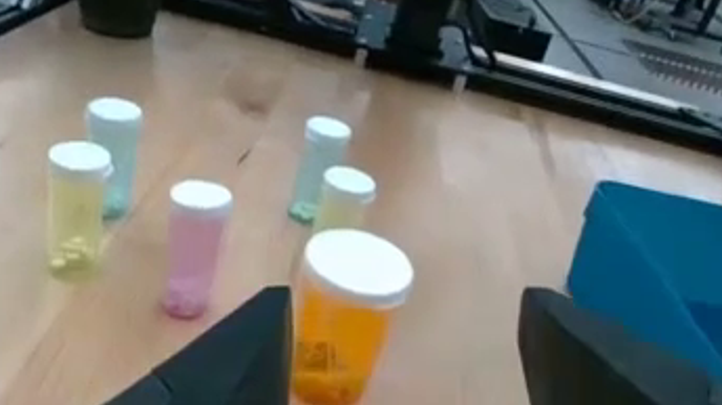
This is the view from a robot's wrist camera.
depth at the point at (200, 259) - 30.4 cm
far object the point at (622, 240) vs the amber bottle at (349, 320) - the point at (622, 240)
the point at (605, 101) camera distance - 75.8 cm
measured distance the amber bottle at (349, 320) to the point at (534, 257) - 22.8 cm
